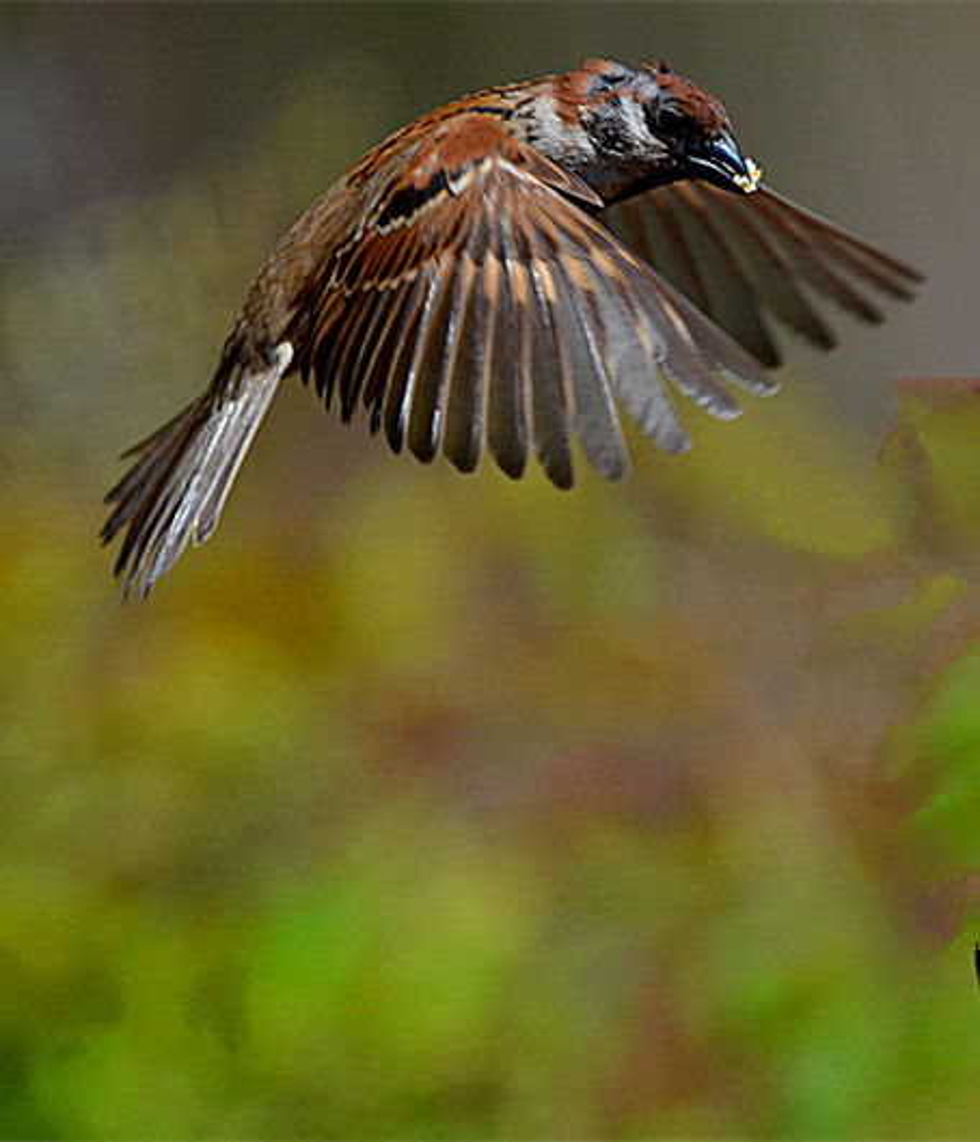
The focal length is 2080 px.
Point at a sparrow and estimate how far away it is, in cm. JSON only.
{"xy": [516, 294], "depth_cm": 35.3}
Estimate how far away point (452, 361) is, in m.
0.352
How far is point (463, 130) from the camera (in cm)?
36.6
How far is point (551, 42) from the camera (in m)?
0.525
